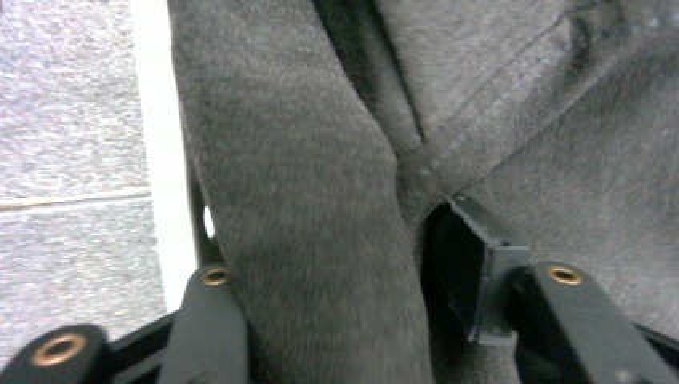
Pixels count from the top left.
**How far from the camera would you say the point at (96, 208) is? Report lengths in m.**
0.674m or so.

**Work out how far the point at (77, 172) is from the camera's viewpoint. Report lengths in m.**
Roughly 0.671m.

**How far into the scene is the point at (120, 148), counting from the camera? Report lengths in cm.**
About 68.7cm from the camera.

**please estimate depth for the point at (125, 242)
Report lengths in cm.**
I'd say 68.1cm.

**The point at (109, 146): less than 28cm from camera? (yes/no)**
No

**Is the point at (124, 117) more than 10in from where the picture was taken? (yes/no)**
Yes

